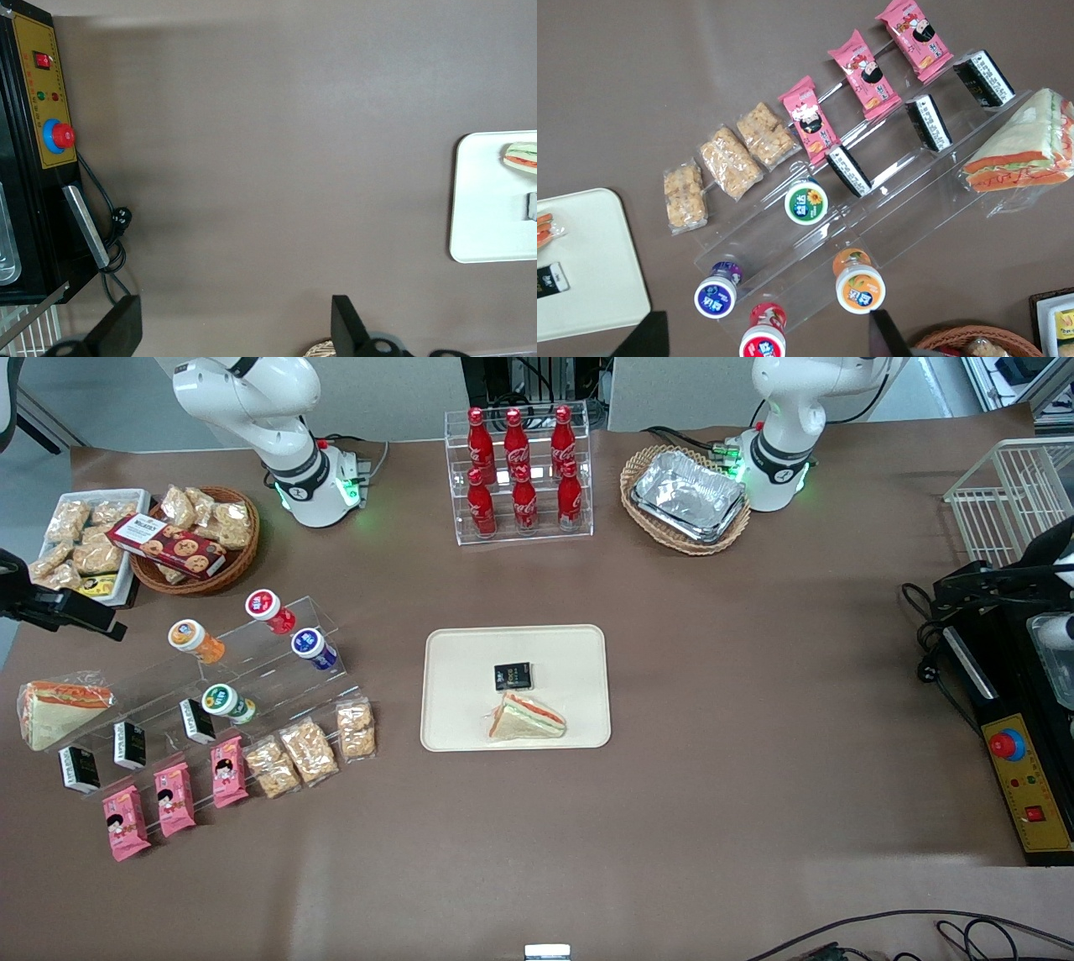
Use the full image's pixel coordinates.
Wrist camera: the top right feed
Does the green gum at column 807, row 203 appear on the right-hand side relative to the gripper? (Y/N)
Y

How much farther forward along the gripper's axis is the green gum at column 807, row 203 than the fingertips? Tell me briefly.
11.1 inches in the pointing direction.

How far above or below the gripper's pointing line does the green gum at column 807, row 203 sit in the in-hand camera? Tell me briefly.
0.3 inches up relative to the gripper axis.

